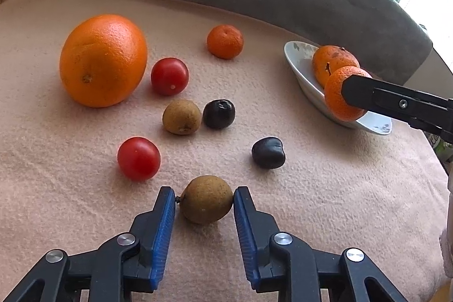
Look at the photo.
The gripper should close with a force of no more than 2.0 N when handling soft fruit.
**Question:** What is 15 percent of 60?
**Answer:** Nine

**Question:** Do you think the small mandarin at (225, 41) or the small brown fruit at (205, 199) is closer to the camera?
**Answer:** the small brown fruit

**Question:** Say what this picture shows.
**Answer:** A two-fingered gripper has a small brown round item between its fingers, with assorted fruit and a white dish on a beige cloth around it.

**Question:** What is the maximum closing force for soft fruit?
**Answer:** The maximum closing force is 2.0 N.

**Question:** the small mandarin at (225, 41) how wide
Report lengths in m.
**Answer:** 0.042 m

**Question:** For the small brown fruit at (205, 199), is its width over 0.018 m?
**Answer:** yep

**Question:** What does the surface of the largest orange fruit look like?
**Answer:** Dimpled, slightly shiny peel

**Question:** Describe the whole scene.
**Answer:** Round items in orange, red, brown and black are spread over a pale, pinkish-beige cloth. A dark gripper reaches in from the bottom with a brown item between its fingers. Another dark gripper part comes in from the right, beside a white dish with orange fruit.

